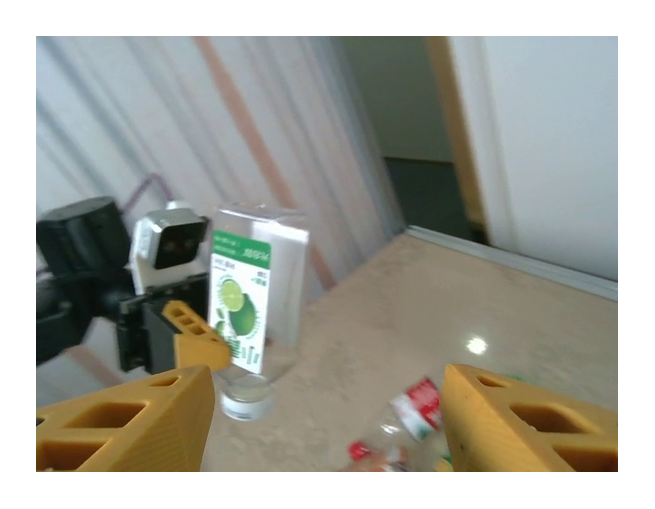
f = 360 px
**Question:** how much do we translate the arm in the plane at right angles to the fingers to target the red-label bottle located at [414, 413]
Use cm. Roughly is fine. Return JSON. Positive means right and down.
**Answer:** {"right_cm": 11, "down_cm": 33}

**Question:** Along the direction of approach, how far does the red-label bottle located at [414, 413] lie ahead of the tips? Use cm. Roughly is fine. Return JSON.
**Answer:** {"estimate_cm": 26}

